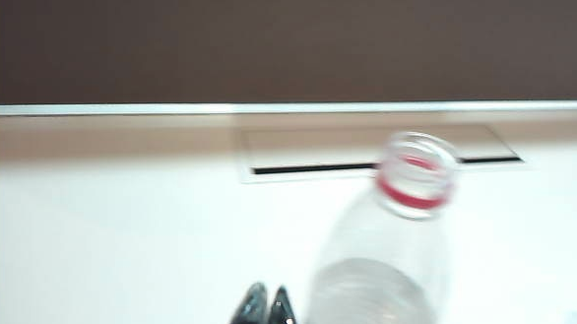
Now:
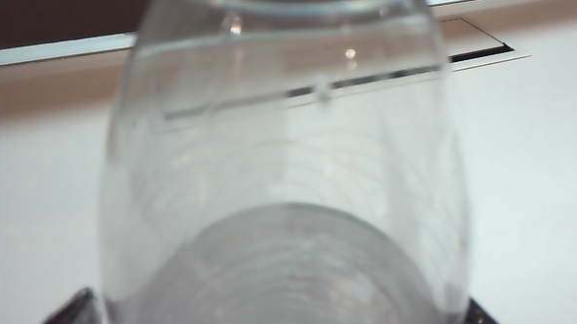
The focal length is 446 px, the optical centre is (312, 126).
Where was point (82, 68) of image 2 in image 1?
[195, 121]
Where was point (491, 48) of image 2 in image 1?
[504, 156]
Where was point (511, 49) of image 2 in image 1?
[520, 159]
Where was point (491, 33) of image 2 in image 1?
[507, 143]
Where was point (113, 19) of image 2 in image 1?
[225, 89]
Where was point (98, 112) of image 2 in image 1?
[209, 158]
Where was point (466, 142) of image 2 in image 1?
[470, 228]
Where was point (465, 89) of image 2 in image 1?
[477, 186]
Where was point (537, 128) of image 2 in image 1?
[526, 228]
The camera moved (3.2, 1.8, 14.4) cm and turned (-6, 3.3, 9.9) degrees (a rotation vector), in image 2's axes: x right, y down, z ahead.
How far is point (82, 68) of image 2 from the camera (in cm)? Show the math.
In image 1: (195, 121)
Lens distortion: small
Corrected for the turn = (195, 121) rotated by (6, -3.3, -9.9) degrees = (163, 97)
Disparity in x = 163 - 82 = 81 px
Pixels from centre = 163 - 312 = -149 px
Depth = (focal length × move right - pixels from centre × move ahead) / disparity = (446 × 3.2 - (-149) × 14.4) / 81 = (1427.2 - (-2145.6)) / 81 = 3572.8 / 81 = 44.1 cm
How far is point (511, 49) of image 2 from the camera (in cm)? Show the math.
In image 1: (520, 159)
Lens distortion: small
Corrected for the turn = (520, 159) rotated by (6, -3.3, -9.9) degrees = (488, 79)
Disparity in y = 79 - 49 = 30 px
Pixels from centre = 79 - 126 = -47 px
Depth = (focal length × move down - pixels from centre × move ahead) / disparity = (446 × 1.8 - (-47) × 14.4) / 30 = (802.8 - (-676.8)) / 30 = 1479.6 / 30 = 49.3 cm
